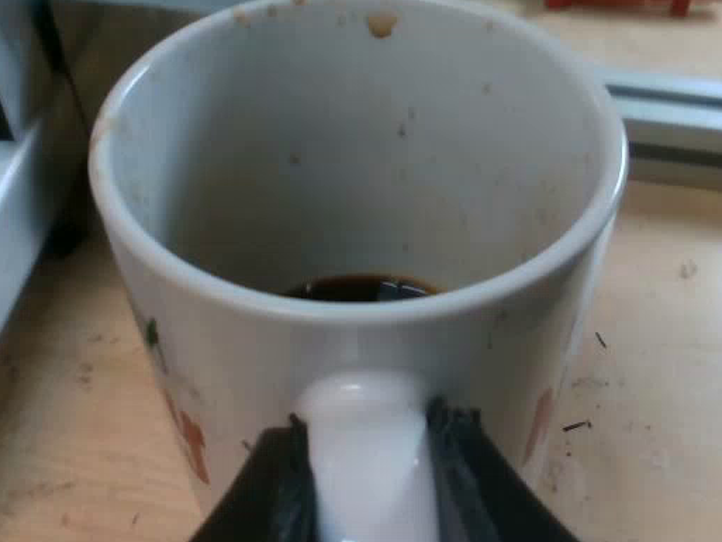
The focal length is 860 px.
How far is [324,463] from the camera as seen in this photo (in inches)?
3.98

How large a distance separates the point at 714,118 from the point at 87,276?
0.250 meters

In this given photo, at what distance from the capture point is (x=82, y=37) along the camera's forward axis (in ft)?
0.980

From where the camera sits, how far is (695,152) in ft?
1.142

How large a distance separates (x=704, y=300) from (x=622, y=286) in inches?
1.18

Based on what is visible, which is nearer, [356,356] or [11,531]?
[356,356]

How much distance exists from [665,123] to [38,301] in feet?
0.813

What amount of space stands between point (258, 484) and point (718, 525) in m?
0.224

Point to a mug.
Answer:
(361, 220)

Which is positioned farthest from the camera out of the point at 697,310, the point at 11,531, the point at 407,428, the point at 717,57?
the point at 717,57

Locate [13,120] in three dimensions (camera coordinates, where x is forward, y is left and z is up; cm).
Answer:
(28.4, 11.3, 4.9)

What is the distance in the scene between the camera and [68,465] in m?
0.276

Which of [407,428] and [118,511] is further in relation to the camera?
[118,511]

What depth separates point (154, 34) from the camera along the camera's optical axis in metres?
0.295

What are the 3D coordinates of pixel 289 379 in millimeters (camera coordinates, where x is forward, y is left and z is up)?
(115, 10, -15)

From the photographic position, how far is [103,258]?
332mm

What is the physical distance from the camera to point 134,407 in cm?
29.0

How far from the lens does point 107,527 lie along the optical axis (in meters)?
0.263
